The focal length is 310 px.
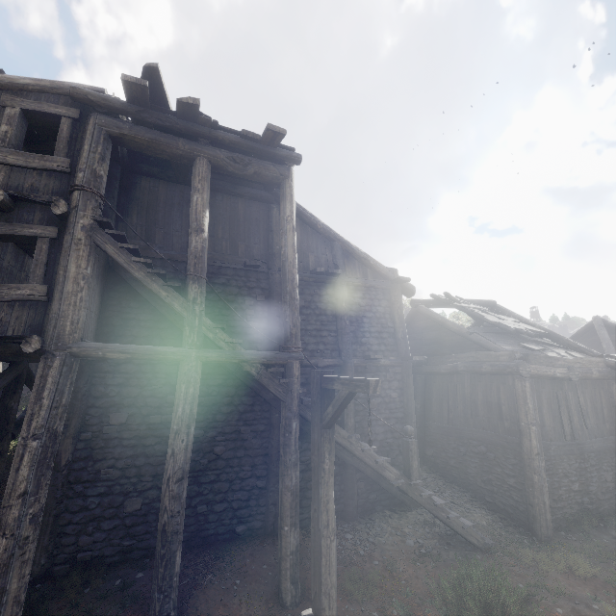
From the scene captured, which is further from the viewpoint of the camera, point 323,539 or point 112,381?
point 112,381

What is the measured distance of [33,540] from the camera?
5094mm

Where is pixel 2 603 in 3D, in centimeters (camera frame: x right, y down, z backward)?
(-465, 450, -469)

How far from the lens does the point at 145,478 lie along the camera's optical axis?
7.64m

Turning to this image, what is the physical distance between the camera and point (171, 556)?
5668 mm

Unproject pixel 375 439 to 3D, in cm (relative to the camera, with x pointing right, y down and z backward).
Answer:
(227, 440, -1030)

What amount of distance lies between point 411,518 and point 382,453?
6.41 ft

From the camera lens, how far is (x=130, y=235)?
28.6 ft

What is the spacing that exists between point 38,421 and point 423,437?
13450 millimetres

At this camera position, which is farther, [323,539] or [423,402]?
[423,402]

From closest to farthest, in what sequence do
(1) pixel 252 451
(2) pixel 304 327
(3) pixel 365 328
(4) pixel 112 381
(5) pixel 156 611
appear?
(5) pixel 156 611 < (4) pixel 112 381 < (1) pixel 252 451 < (2) pixel 304 327 < (3) pixel 365 328

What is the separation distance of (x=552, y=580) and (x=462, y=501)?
3323 mm

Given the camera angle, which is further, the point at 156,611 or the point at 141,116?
the point at 141,116

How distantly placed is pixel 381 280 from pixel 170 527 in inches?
373

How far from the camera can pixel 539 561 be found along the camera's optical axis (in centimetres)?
794

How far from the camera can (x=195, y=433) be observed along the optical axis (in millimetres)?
8164

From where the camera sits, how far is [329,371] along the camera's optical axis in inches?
201

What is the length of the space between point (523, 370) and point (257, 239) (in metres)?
9.93

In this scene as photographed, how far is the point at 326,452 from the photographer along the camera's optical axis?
191 inches

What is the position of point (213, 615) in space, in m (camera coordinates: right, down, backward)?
(-1.84, 5.98, -5.99)

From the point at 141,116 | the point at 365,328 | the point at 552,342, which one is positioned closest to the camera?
the point at 141,116

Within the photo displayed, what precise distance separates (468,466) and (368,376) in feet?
17.9

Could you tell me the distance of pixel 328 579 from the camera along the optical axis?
4516 millimetres
